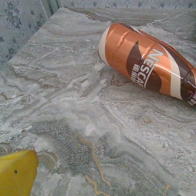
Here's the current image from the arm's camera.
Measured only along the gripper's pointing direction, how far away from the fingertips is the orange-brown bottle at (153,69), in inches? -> Approx. 4 in.
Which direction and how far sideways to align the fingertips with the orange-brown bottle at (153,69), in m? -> I'd say 0.04 m right.
